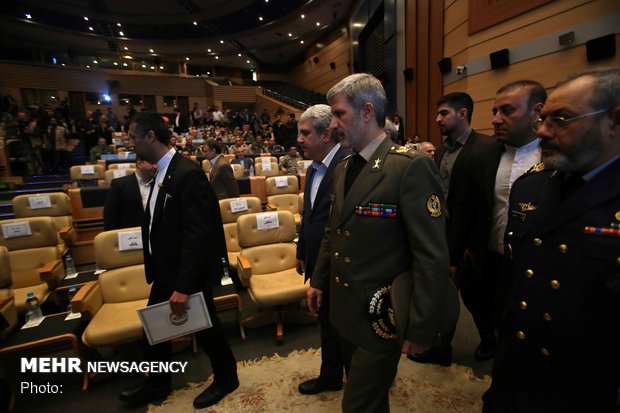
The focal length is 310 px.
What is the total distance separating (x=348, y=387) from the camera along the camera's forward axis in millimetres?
1188

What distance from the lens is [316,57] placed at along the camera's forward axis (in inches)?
742

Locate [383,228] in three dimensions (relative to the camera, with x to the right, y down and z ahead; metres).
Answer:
(0.26, 0.08, 1.12)

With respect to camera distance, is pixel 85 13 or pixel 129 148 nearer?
pixel 129 148

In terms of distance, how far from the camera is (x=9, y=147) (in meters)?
7.33

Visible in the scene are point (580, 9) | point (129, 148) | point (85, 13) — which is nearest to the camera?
point (580, 9)

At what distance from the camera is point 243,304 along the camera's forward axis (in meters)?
3.11

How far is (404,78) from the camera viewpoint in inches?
327

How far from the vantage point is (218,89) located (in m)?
19.6

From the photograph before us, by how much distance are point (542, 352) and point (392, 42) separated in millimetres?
9384

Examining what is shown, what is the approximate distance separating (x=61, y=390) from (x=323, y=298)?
1945mm

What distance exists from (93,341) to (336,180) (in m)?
1.81

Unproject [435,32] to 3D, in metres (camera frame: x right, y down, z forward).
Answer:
(2.71, -3.76, 6.76)

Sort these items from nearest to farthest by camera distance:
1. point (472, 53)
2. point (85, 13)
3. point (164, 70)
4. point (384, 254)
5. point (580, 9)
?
1. point (384, 254)
2. point (580, 9)
3. point (472, 53)
4. point (85, 13)
5. point (164, 70)

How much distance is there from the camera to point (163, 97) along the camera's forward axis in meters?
19.6

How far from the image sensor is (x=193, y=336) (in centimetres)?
245

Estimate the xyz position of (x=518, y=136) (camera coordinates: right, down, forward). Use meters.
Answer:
(1.09, -0.37, 1.64)

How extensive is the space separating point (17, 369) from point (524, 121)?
3587 millimetres

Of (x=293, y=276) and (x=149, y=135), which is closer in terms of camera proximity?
(x=149, y=135)

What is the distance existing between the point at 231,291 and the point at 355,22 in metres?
13.8

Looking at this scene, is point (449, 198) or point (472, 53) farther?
point (472, 53)

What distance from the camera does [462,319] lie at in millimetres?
2682

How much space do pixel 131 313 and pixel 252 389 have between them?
0.98 meters
